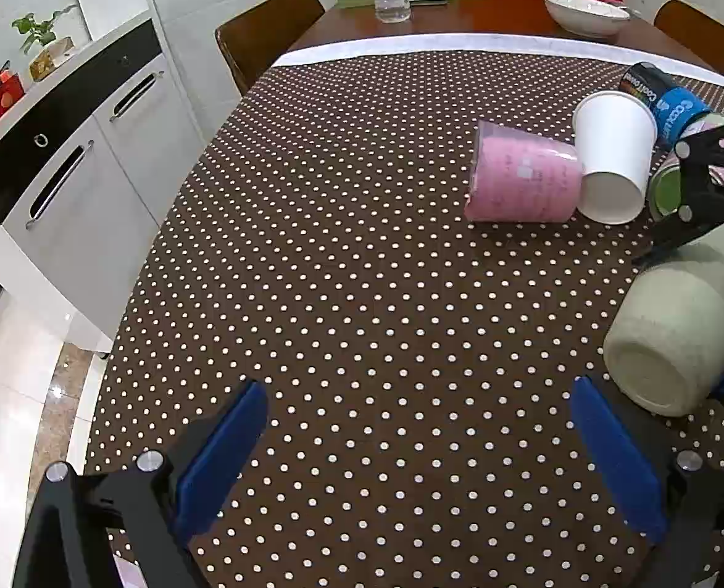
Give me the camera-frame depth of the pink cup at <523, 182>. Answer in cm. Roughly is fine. 20 centimetres.
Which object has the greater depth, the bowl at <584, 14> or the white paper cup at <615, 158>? The bowl.
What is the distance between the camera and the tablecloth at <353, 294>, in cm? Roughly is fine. 24 centimetres.
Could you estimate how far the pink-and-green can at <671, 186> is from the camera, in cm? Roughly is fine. 19 centimetres.
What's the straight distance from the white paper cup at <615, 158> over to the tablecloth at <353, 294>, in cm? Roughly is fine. 20 centimetres.
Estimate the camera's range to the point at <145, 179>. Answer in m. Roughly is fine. 1.09 metres.
